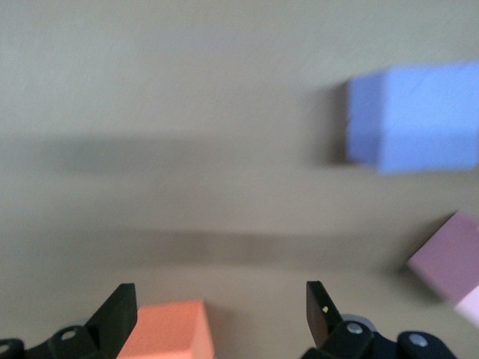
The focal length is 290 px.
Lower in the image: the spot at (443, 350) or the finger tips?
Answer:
In the image, the spot at (443, 350) appears lower than the finger tips.
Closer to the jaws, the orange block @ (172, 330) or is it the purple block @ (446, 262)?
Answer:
The nearer one: the orange block.
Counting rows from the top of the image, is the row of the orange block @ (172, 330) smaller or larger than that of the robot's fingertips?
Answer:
The row number is larger for the orange block @ (172, 330).
